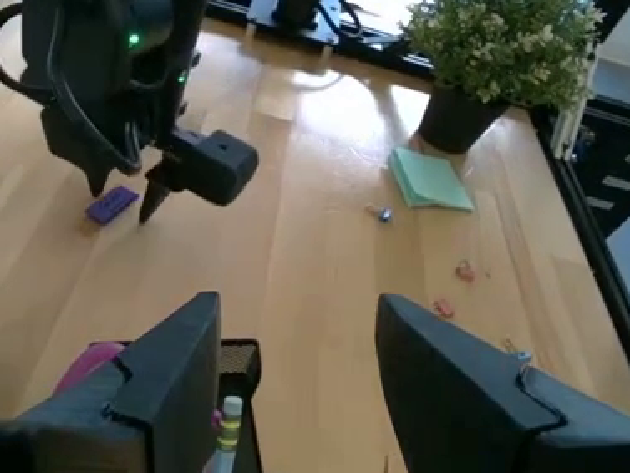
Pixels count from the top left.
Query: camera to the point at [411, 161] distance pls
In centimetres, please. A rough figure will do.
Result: About 60cm
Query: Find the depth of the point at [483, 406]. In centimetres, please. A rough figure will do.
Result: About 7cm
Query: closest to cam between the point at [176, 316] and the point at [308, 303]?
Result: The point at [176, 316]
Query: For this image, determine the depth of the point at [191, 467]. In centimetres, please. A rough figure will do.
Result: About 8cm
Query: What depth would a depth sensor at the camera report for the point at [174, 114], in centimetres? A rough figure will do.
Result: About 37cm
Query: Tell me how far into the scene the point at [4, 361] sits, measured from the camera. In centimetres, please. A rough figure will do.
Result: About 32cm
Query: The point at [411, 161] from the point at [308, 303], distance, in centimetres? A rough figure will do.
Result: About 24cm
